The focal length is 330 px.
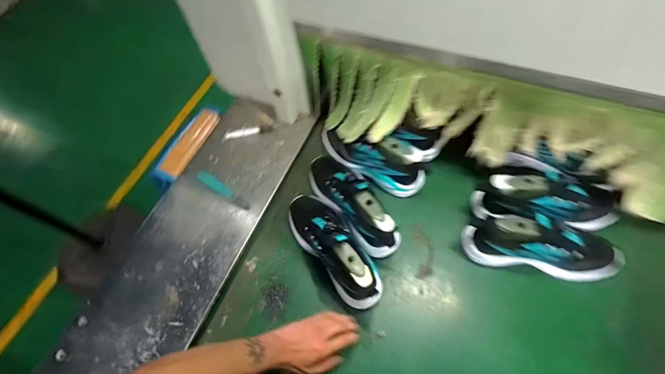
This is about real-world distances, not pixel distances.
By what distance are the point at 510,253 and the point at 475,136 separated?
0.230 meters

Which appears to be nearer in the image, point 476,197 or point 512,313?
point 512,313

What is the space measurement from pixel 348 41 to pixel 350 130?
0.628 feet

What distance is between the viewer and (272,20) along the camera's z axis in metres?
0.607

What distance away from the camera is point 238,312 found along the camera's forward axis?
64.1cm

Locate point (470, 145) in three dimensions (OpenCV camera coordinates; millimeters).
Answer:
(279, -84, 668)

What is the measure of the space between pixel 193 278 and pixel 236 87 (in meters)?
0.605

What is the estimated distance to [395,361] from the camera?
589 mm

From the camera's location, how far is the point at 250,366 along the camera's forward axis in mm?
456

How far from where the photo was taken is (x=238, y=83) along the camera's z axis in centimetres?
101.3

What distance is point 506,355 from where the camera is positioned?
0.573 metres

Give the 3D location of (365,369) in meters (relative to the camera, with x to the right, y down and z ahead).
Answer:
(0.059, 0.321, 0.584)

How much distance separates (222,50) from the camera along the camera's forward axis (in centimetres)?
89.7

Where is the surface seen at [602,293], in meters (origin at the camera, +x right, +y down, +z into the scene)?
(0.498, 0.196, 0.609)

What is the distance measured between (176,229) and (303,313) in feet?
1.070

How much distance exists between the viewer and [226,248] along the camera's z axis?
0.671 metres

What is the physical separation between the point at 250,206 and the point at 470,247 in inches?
17.93

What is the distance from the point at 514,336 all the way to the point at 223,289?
0.545 meters

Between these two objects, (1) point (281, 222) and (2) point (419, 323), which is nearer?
(2) point (419, 323)

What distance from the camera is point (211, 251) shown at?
67.4cm

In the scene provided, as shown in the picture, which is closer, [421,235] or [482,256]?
[482,256]
